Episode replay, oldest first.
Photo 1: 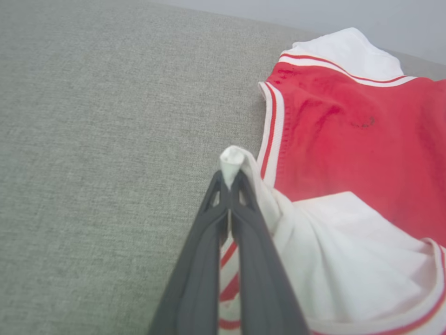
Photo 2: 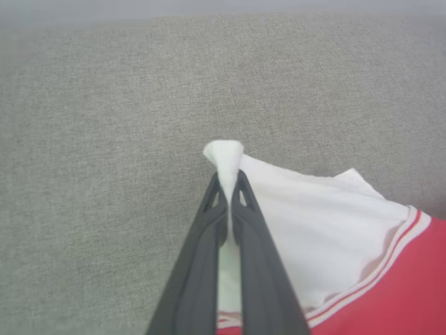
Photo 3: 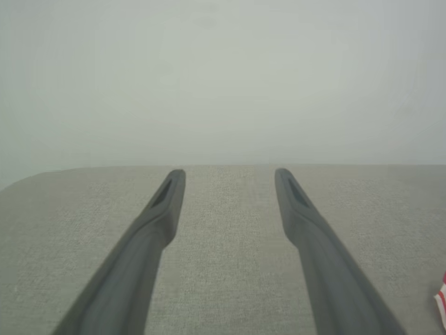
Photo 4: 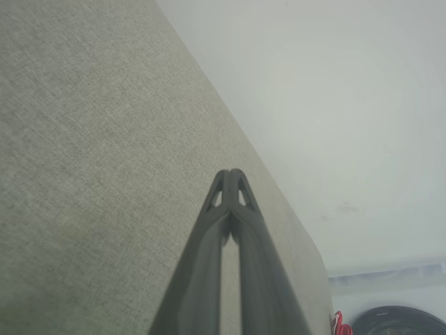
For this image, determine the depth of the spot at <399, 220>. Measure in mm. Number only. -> 821
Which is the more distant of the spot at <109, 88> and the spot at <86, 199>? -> spot at <109, 88>
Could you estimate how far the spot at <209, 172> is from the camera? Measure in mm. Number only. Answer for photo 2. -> 187
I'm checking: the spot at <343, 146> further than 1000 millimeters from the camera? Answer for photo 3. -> no
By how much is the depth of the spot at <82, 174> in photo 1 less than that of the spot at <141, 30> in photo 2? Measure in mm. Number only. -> 80
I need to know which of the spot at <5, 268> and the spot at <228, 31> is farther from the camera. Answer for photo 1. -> spot at <228, 31>
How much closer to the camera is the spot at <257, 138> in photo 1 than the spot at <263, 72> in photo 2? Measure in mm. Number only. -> 41
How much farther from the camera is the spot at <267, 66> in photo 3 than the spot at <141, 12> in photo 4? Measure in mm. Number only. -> 240
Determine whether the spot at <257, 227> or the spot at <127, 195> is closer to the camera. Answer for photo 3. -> spot at <257, 227>
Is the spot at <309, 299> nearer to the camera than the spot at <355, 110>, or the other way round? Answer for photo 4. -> spot at <309, 299>
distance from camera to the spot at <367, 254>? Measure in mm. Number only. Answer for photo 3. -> 249
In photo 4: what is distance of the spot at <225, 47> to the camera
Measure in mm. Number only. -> 555
